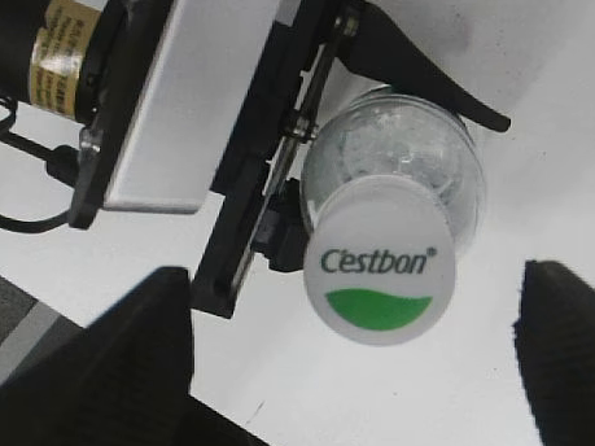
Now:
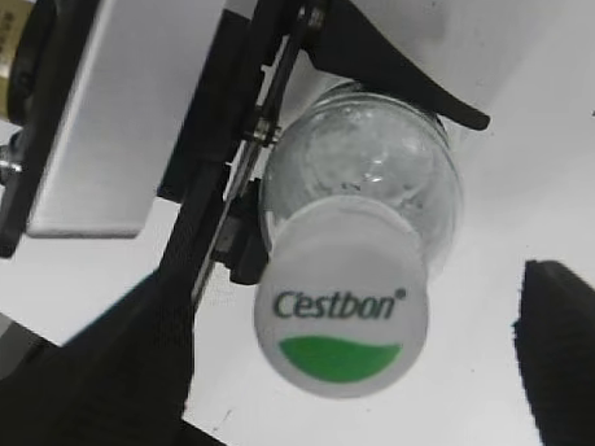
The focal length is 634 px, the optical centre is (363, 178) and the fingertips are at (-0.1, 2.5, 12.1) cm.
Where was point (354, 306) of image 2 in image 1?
[391, 263]
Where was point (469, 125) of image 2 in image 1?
[492, 126]
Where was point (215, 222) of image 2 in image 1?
[256, 215]
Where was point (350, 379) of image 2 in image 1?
[385, 327]
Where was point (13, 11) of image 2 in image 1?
[83, 18]
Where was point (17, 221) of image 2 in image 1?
[95, 196]
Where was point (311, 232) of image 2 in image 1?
[352, 201]
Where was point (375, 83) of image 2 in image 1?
[404, 86]
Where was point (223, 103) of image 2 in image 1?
[268, 104]
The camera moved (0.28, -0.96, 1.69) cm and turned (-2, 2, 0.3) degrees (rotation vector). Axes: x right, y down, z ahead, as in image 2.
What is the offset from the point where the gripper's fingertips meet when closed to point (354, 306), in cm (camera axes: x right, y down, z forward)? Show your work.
In image 1: (391, 263)
Lens distortion: small
With the camera's turn undone = (391, 263) rotated by (2, -2, -0.3) degrees = (369, 240)
Shift in y = 240 − 306 = -66 px
Pixels from centre = 240 − 178 = 62 px
Depth = (focal length × move down − pixels from centre × move ahead) / shift = (634 × (-0.96) − 62 × 1.69) / (-66) = (-608.64 − 104.78) / (-66) = -713.42 / (-66) = 10.8 cm
Right of the camera = (x − centre x) × depth / focal length = (354 − 363) × 10.8 / 634 = -0.2 cm
Down from the camera = (y − centre y) × depth / focal length = (306 − 178) × 10.8 / 634 = 2.2 cm
Offset = (right, down, depth) − fingertips = (-0.2, 2.2, 10.8) − (-0.1, 2.5, 12.1) = (-0.1, -0.3, -1.3) cm
If I closed now, would that point be between the fingertips? yes
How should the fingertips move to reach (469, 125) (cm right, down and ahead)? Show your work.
In image 1: (492, 126)
Lens distortion: small
With the camera's turn undone = (492, 126) rotated by (2, -2, -0.3) degrees = (469, 103)
Shift in y = 103 − 125 = -22 px
Pixels from centre = 103 − 178 = -75 px
Depth = (focal length × move down − pixels from centre × move ahead) / shift = (634 × (-0.96) − (-75) × 1.69) / (-22) = (-608.64 − (-126.75)) / (-22) = -481.89 / (-22) = 21.9 cm
Right of the camera = (x − centre x) × depth / focal length = (469 − 363) × 21.9 / 634 = 3.7 cm
Down from the camera = (y − centre y) × depth / focal length = (125 − 178) × 21.9 / 634 = -1.8 cm
Offset = (right, down, depth) − fingertips = (3.7, -1.8, 21.9) − (-0.1, 2.5, 12.1) = (3.8, -4.3, 9.8) cm
If I closed now, would that point be between the fingertips? no
